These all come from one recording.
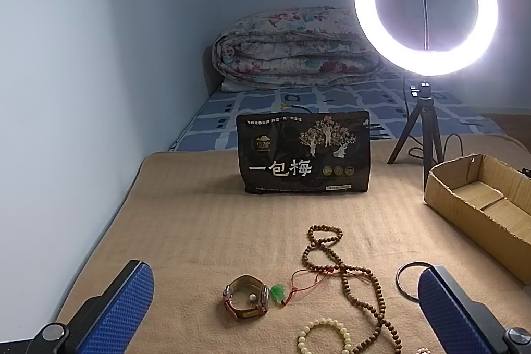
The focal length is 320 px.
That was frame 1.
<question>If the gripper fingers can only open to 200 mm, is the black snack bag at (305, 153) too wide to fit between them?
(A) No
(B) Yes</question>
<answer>(A)</answer>
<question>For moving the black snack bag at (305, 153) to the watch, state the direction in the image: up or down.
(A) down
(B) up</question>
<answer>(A)</answer>
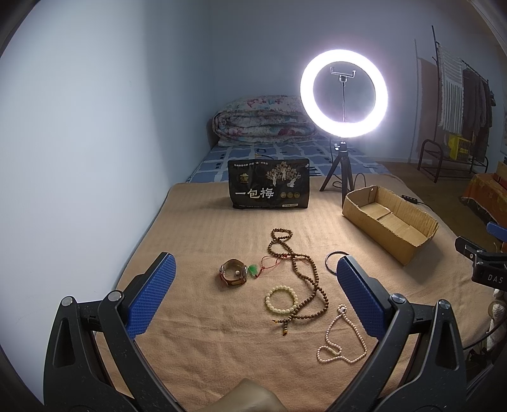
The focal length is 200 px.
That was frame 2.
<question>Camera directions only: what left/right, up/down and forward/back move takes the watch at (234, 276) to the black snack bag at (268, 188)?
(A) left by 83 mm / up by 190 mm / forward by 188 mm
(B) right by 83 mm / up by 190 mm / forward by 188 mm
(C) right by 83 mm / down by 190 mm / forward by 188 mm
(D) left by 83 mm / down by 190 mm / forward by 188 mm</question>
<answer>(B)</answer>
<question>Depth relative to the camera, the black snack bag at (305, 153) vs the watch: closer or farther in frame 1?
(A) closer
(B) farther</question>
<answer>(B)</answer>
